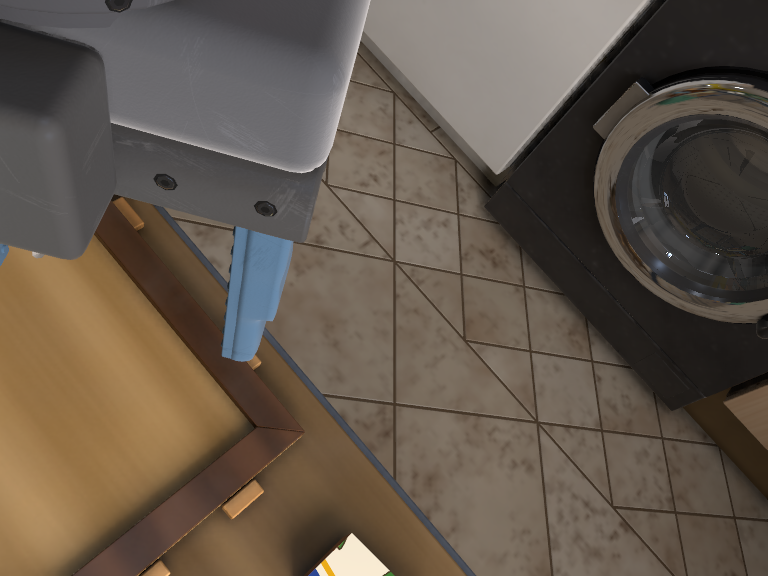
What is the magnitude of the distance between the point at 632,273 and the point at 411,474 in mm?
554

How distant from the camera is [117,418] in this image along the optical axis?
333 millimetres

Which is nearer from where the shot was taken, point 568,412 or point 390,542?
point 390,542

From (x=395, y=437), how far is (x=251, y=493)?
94.4cm

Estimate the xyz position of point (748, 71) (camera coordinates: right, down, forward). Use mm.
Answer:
(543, -323, 1051)

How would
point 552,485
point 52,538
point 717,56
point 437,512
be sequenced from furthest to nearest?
point 552,485 > point 437,512 > point 717,56 > point 52,538

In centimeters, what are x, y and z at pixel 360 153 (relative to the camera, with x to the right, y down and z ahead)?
(-5.1, -29.1, 152.6)

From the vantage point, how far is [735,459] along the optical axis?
59.45 inches

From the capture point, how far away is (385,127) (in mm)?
1586

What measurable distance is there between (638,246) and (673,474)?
50.1 cm

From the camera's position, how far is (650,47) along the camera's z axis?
1.124m

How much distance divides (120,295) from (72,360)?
4.1cm

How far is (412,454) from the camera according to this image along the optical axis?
1.262 m

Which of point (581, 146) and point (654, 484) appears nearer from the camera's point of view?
point (581, 146)

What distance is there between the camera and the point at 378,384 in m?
1.299

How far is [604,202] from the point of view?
1279 millimetres

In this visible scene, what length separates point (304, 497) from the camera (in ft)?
1.163

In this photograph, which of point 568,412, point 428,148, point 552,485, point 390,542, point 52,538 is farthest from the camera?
point 428,148

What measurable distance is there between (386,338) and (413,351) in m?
0.059

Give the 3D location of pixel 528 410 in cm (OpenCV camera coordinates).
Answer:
(28.5, 24.2, 139.2)

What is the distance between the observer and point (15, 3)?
0.340ft

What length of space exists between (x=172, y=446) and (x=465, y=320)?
112.8 centimetres

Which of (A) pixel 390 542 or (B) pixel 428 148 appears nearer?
(A) pixel 390 542
